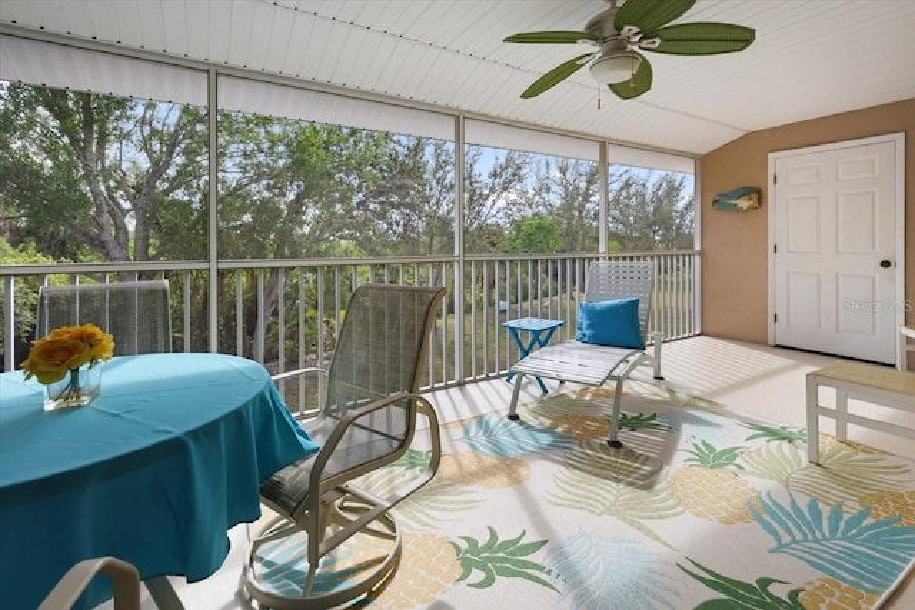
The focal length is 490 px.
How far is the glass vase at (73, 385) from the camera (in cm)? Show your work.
Endpoints: (43, 392), (101, 383)
Real span ≈ 15.9 cm
Span in the image = sqrt((101 - 43)^2 + (392 - 383)^2) = 59 px
Distance from the camera = focal length * real span / span in the image = 490 * 15.9 / 59 = 132.1 cm
